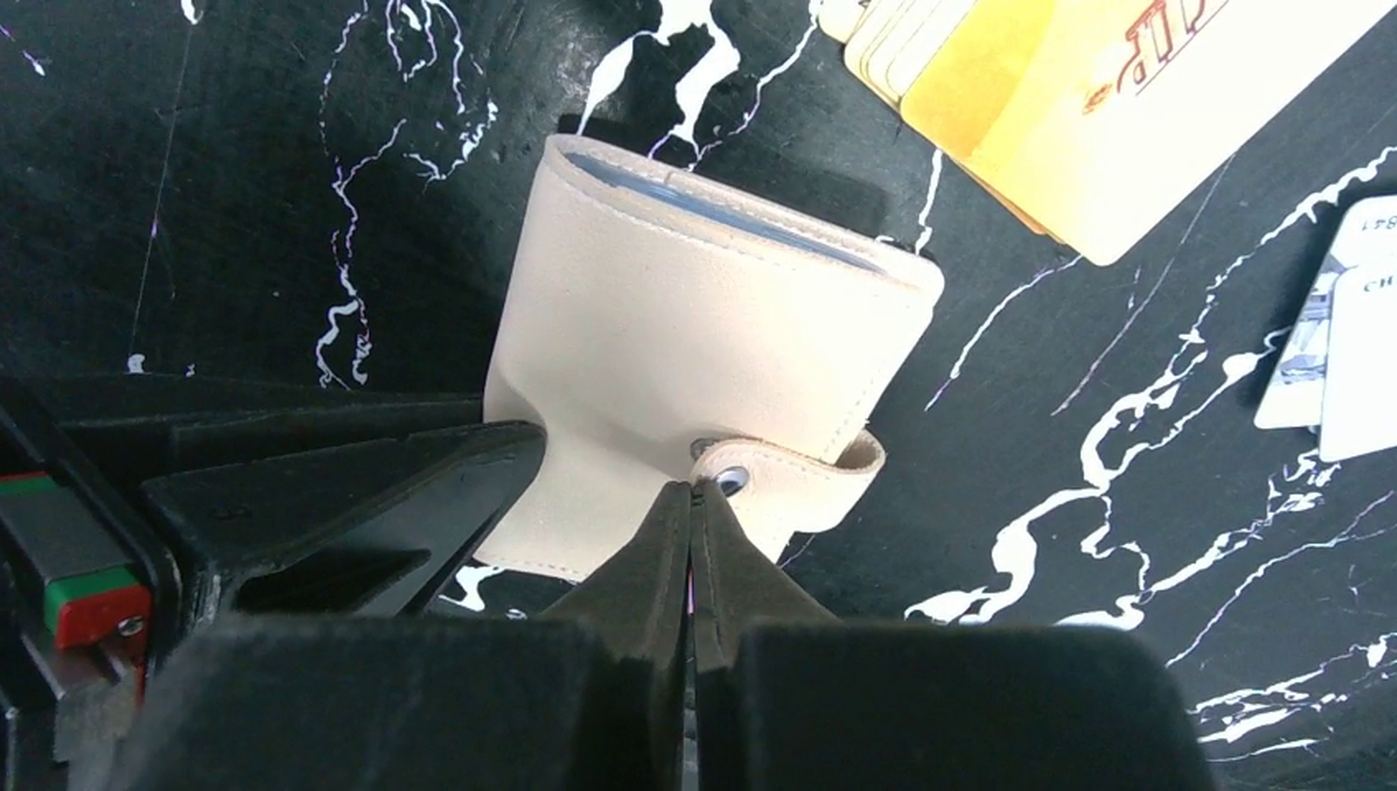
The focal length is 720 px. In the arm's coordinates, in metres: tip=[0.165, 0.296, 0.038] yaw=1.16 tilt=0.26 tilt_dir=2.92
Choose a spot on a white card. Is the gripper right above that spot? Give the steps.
White card: pixel (1359, 379)
Spot straight below the gripper: (693, 464)
Offset right in the image ≈ 0.142 m
Offset up in the image ≈ 0.018 m
Image right, in the arm's axes = (cos(yaw), sin(yaw)) = (cos(1.16), sin(1.16)) = (0.399, 0.917)
Image up, in the arm's axes = (-sin(yaw), cos(yaw)) = (-0.917, 0.399)
Move = offset right × image right + offset up × image up = 0.142 × (0.399, 0.917) + 0.018 × (-0.917, 0.399) = (0.040, 0.137) m
Goal = tip + move = (0.165, 0.296) + (0.040, 0.137) = (0.205, 0.433) m
Distance to move = √(0.040² + 0.137²) = 0.143 m
Lined up (within 0.02 m)? 0.143 ≥ 0.02, so no
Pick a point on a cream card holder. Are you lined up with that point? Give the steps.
Cream card holder: pixel (715, 322)
Spot straight below the gripper: (693, 464)
Offset right in the image ≈ 0.005 m
Offset up in the image ≈ 0.036 m
Image right, in the arm's axes = (cos(yaw), sin(yaw)) = (cos(1.16), sin(1.16)) = (0.399, 0.917)
Image up, in the arm's axes = (-sin(yaw), cos(yaw)) = (-0.917, 0.399)
Move = offset right × image right + offset up × image up = 0.005 × (0.399, 0.917) + 0.036 × (-0.917, 0.399) = (-0.031, 0.019) m
Goal = tip + move = (0.165, 0.296) + (-0.031, 0.019) = (0.134, 0.315) m
Distance to move = √((-0.031)² + 0.019²) = 0.036 m
Lined up (within 0.02 m)? 0.036 ≥ 0.02, so no
